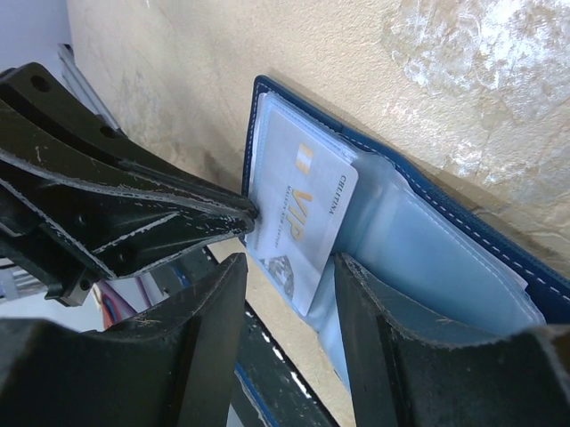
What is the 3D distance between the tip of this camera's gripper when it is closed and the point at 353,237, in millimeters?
30

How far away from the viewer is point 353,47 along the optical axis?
12.6cm

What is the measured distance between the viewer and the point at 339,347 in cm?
16.1

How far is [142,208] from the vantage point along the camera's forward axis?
16.7 cm

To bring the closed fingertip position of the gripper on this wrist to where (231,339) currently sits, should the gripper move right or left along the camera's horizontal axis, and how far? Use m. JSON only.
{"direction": "left", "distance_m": 0.019}

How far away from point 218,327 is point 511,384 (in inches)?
3.01

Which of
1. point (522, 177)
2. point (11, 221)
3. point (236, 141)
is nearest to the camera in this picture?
point (522, 177)

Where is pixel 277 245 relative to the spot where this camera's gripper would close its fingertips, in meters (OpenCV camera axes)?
(-0.006, -0.005, 0.024)

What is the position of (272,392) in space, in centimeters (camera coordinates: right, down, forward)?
(-1.4, 11.9, 23.7)

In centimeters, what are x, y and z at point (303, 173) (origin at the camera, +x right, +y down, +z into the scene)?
(0.5, -1.9, 14.2)

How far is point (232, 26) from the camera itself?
0.179 metres

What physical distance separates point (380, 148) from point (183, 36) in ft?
0.555

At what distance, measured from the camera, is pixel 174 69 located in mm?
245

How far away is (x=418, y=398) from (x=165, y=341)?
4.4 cm

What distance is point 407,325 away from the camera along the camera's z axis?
73 millimetres

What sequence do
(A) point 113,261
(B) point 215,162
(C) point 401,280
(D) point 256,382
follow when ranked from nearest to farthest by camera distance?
(C) point 401,280, (A) point 113,261, (B) point 215,162, (D) point 256,382

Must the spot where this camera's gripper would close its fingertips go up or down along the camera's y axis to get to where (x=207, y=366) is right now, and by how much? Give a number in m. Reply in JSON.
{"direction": "down", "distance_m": 0.019}

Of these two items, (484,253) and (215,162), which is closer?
(484,253)

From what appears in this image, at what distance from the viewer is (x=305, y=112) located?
0.146 meters

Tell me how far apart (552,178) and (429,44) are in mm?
52

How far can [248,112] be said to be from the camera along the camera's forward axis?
18.6 centimetres

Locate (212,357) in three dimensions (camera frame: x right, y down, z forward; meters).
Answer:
(-0.021, 0.036, 0.091)

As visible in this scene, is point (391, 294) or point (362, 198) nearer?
point (391, 294)

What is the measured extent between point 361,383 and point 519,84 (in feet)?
0.295

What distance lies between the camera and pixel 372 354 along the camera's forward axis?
82mm

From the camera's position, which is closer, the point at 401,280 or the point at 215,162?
the point at 401,280
